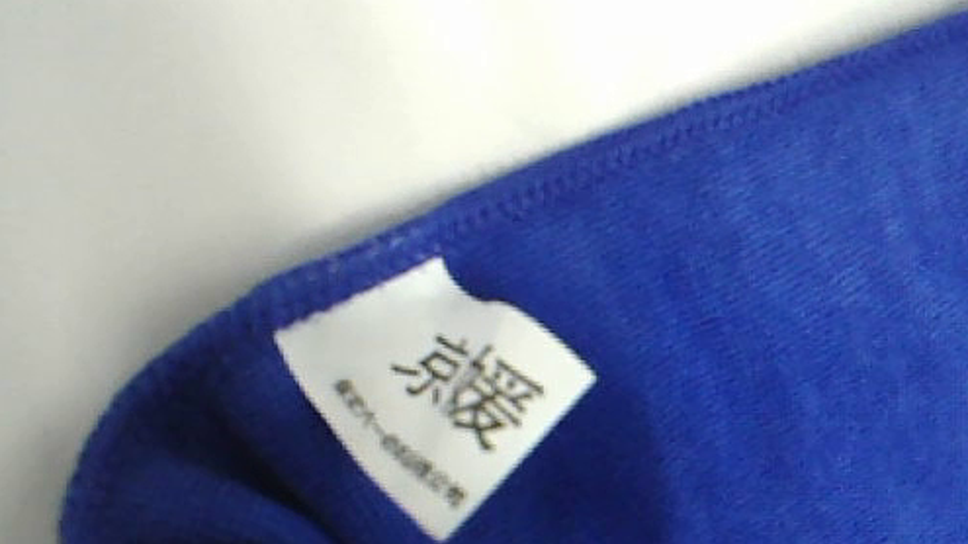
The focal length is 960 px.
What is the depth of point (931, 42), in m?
0.155
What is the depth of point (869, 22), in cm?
15.5
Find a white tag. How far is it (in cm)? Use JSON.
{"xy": [437, 398], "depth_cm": 11.8}
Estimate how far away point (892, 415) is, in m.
0.152
